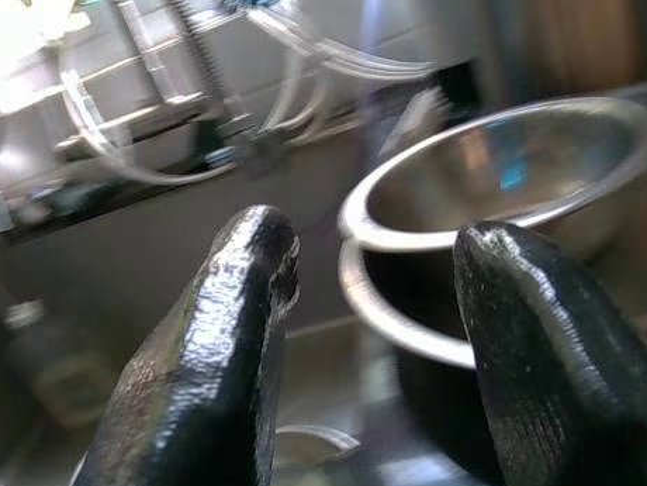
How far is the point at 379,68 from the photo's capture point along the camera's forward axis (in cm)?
48.3

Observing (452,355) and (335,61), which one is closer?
(452,355)

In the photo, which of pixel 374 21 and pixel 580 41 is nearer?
pixel 580 41

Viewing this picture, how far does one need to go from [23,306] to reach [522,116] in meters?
0.623

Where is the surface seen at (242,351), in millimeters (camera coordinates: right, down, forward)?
(-9, 12, 63)

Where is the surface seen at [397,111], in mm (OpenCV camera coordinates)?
(60, -108, 457)

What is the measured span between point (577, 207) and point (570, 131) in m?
0.085

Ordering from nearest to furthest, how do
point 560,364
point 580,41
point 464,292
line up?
point 560,364, point 464,292, point 580,41

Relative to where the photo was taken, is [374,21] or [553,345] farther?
[374,21]

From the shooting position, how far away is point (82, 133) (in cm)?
57.7

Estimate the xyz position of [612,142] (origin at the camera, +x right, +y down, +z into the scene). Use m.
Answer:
(0.107, -0.037, 0.206)

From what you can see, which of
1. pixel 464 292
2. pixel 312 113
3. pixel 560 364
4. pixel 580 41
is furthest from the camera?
pixel 312 113

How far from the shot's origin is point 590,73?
0.302 m

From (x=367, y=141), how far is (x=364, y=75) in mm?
60

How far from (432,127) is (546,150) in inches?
5.12

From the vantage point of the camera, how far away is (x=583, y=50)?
29.7 cm

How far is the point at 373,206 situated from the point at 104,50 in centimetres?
47.1

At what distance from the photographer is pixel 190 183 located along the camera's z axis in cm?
56.3

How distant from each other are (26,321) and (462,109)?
1.848 ft

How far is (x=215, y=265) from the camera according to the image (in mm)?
74

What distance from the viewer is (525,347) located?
0.072 metres

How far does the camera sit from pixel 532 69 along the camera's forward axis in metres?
0.310

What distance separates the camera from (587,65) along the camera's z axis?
0.300 metres
